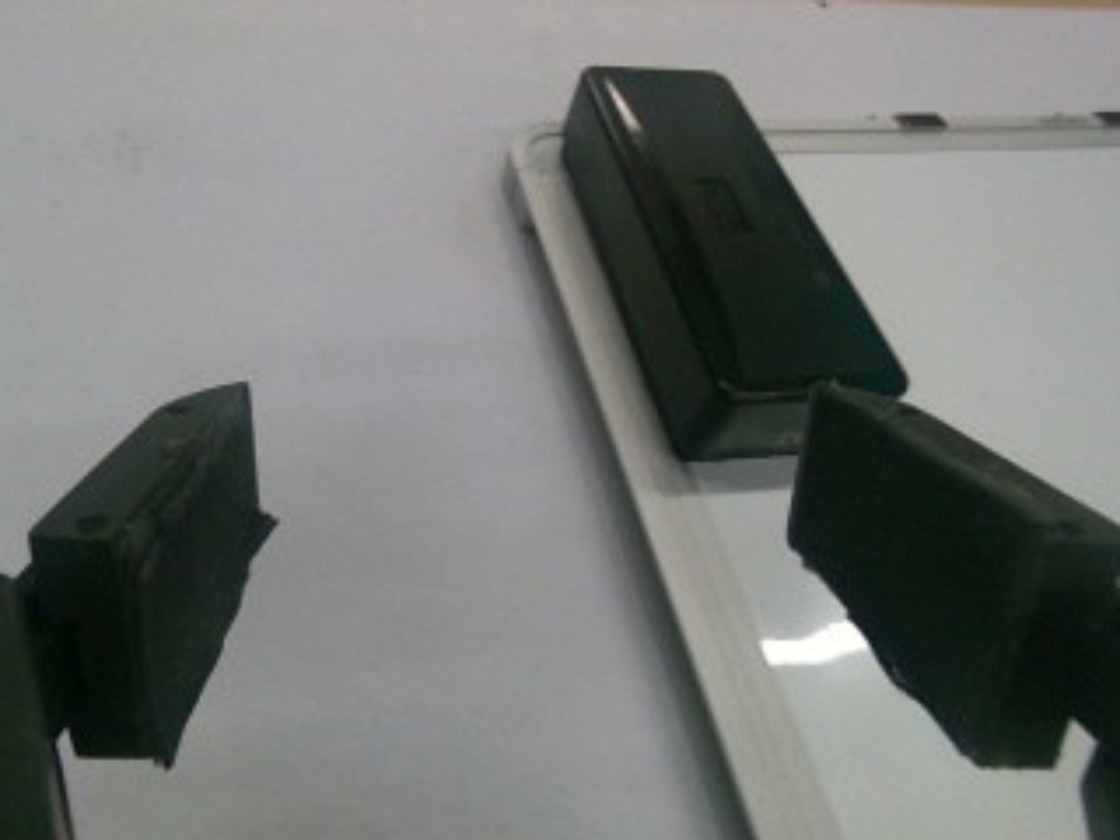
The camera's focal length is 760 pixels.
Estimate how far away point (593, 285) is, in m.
0.215
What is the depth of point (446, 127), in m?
0.269
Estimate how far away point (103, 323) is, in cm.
20.1
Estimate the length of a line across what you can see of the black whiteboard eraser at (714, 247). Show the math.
Real size ~ 5.5 cm
Edge pixels: (616, 302), (800, 200)
Apparent size = sqrt((800 - 616)**2 + (302 - 200)**2) = 210 px
